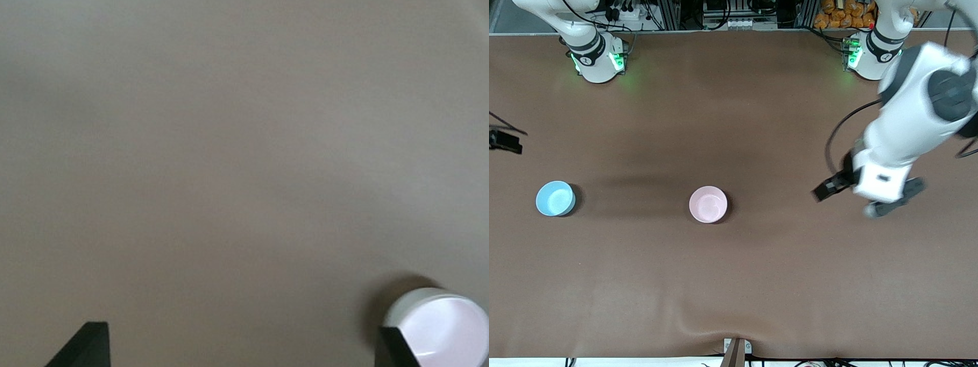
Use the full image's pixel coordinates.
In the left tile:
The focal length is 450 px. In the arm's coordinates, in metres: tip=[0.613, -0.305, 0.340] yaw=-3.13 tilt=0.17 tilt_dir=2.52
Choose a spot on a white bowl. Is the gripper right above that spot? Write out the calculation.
White bowl: at (407, 307)
Spot straight below the gripper: (220, 181)
Gap right in the image ≈ 0.210 m
Gap up in the image ≈ -0.153 m
Image right, in the arm's axes = (cos(yaw), sin(yaw)) = (cos(-3.13), sin(-3.13)) = (-1.000, -0.012)
Image up, in the arm's axes = (-sin(yaw), cos(yaw)) = (0.012, -1.000)
Move = gap right × image right + gap up × image up = 0.210 × (-1.000, -0.012) + (-0.153) × (0.012, -1.000) = (-0.212, 0.150) m
Target = tip + move = (0.613, -0.305) + (-0.212, 0.150) = (0.401, -0.155) m
Length of the move = √((-0.212)² + 0.150²) = 0.260 m
Lined up (within 0.02 m)? 0.260 ≥ 0.02, so no
